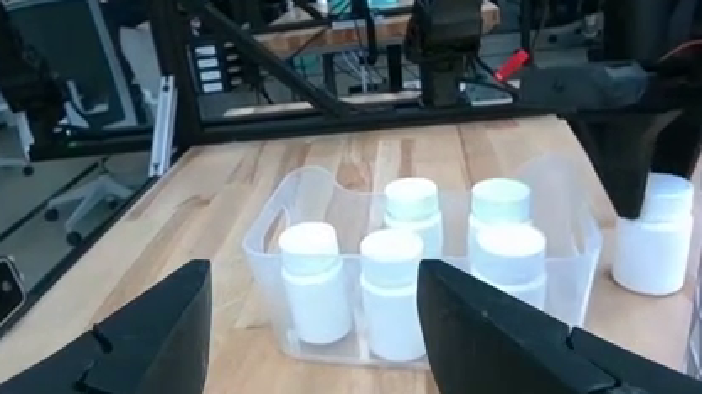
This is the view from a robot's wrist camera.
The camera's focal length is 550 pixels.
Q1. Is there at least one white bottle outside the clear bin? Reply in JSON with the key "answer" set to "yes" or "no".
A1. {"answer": "yes"}

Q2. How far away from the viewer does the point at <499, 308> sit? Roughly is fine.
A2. 85 mm.

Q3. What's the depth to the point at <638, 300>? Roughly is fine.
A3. 378 mm.

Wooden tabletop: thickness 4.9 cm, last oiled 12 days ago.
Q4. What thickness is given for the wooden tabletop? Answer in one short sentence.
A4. The wooden tabletop's thickness is given as 4.9 cm.

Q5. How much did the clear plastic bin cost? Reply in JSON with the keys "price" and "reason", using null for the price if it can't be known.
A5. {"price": null, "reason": "The photo can't show what the bin cost."}

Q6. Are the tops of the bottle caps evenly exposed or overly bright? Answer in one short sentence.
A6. The tops of the caps look overly bright, with little detail.

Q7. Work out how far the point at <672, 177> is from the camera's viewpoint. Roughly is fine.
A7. 377 mm.

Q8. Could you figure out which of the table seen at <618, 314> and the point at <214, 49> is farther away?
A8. The point at <214, 49>.

